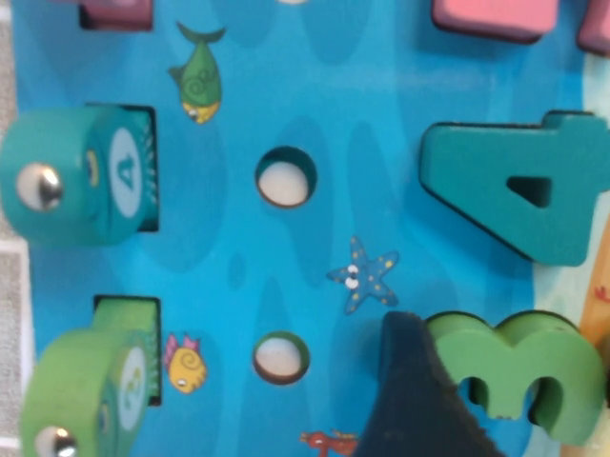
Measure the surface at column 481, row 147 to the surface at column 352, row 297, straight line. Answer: roughly 0.040 m
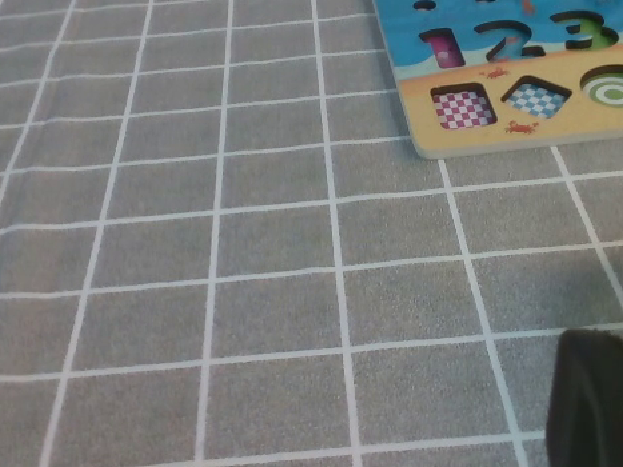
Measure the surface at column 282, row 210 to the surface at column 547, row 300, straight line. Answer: roughly 0.109 m
